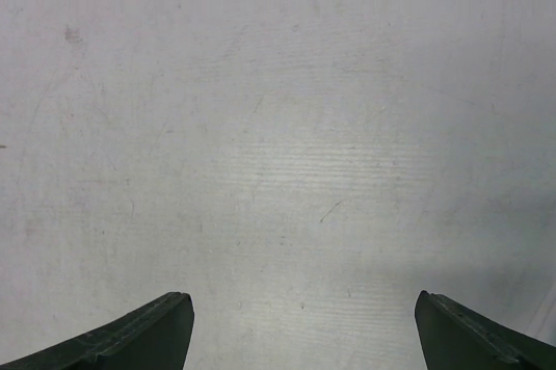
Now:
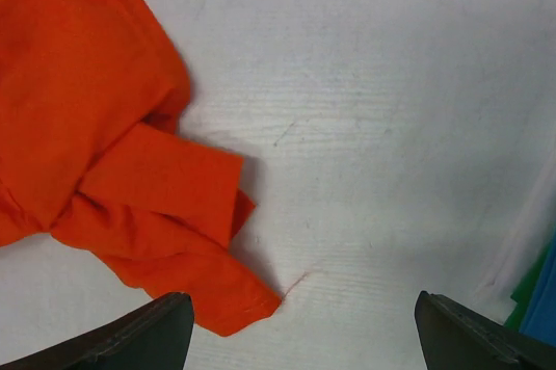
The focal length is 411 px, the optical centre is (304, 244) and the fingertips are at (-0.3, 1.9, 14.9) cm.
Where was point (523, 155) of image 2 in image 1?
[552, 237]
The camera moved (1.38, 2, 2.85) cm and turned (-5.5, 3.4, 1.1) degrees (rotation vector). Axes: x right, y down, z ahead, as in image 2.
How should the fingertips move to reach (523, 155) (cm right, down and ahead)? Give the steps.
In image 1: (552, 237)
Lens distortion: small
With the camera's turn undone = (552, 237) rotated by (5.5, -3.4, -1.1) degrees = (521, 194)
Parallax in y = 194 - 155 = 39 px
Pixels from centre = 194 - 244 = -50 px
Depth = (focal length * move down - pixels from centre * move ahead) / parallax = (411 * 2 - (-50) * 2.85) / 39 = (822 - (-142.5)) / 39 = 964.5 / 39 = 24.7 cm
Right of the camera ~ 13.3 cm
Down from the camera ~ -5.5 cm
From the fingertips = (right, down, depth) - fingertips = (13.3, -5.5, 24.7) - (-0.3, 1.9, 14.9) = (13.6, -7.4, 9.8) cm
Would closing now pinch that exact spot? no
